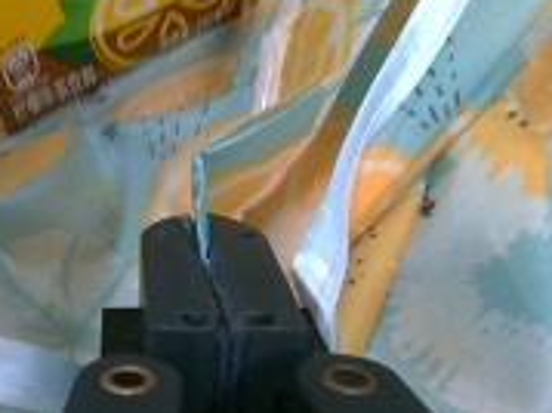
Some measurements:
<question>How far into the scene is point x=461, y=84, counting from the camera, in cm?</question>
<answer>12.5 centimetres</answer>
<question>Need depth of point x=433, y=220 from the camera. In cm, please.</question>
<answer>12.4 centimetres</answer>
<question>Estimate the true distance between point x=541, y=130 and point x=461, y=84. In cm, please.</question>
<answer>1.8 centimetres</answer>
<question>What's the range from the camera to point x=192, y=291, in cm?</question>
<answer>8.7 centimetres</answer>
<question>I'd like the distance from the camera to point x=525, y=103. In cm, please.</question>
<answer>13.4 centimetres</answer>
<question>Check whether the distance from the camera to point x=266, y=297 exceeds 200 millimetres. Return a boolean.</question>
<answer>false</answer>
